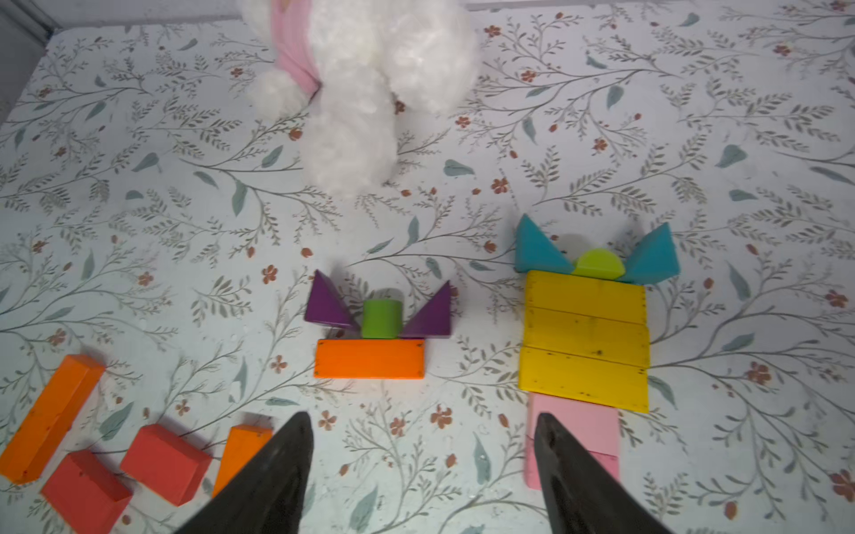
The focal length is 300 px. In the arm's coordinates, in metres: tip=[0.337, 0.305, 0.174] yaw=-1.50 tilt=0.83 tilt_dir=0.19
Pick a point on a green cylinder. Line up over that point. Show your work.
Green cylinder: at (380, 318)
Spot straight below the gripper: (449, 402)
Offset right in the picture ~ -0.055 m
Offset up in the picture ~ 0.060 m
Picture right, in the arm's axes = (cos(yaw), sin(yaw)) = (cos(-1.50), sin(-1.50)) = (0.071, -0.997)
Picture up, in the arm's axes = (-sin(yaw), cos(yaw)) = (0.997, 0.071)
Move = offset right * picture right + offset up * picture up = -0.055 * (0.071, -0.997) + 0.060 * (0.997, 0.071) = (0.056, 0.059) m
Target = tip + move = (0.337, 0.305) + (0.056, 0.059) = (0.393, 0.364) m
Length of the move = sqrt(0.056**2 + 0.059**2) = 0.081 m
Already lined up (within 0.02 m)? 0.081 >= 0.02, so no
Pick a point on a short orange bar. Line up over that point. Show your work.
Short orange bar: at (370, 358)
Spot straight below the gripper: (449, 402)
Offset right in the picture ~ -0.062 m
Offset up in the picture ~ 0.029 m
Picture right, in the arm's axes = (cos(yaw), sin(yaw)) = (cos(-1.50), sin(-1.50)) = (0.071, -0.997)
Picture up, in the arm's axes = (-sin(yaw), cos(yaw)) = (0.997, 0.071)
Move = offset right * picture right + offset up * picture up = -0.062 * (0.071, -0.997) + 0.029 * (0.997, 0.071) = (0.025, 0.064) m
Target = tip + move = (0.337, 0.305) + (0.025, 0.064) = (0.362, 0.369) m
Length of the move = sqrt(0.025**2 + 0.064**2) = 0.069 m
Already lined up (within 0.02 m)? 0.069 >= 0.02, so no
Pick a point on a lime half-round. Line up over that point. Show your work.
Lime half-round: at (599, 264)
Spot straight below the gripper: (449, 402)
Offset right in the picture ~ 0.120 m
Offset up in the picture ~ 0.097 m
Picture right, in the arm's axes = (cos(yaw), sin(yaw)) = (cos(-1.50), sin(-1.50)) = (0.071, -0.997)
Picture up, in the arm's axes = (-sin(yaw), cos(yaw)) = (0.997, 0.071)
Move = offset right * picture right + offset up * picture up = 0.120 * (0.071, -0.997) + 0.097 * (0.997, 0.071) = (0.105, -0.113) m
Target = tip + move = (0.337, 0.305) + (0.105, -0.113) = (0.442, 0.192) m
Length of the move = sqrt(0.105**2 + (-0.113)**2) = 0.154 m
Already lined up (within 0.02 m)? 0.154 >= 0.02, so no
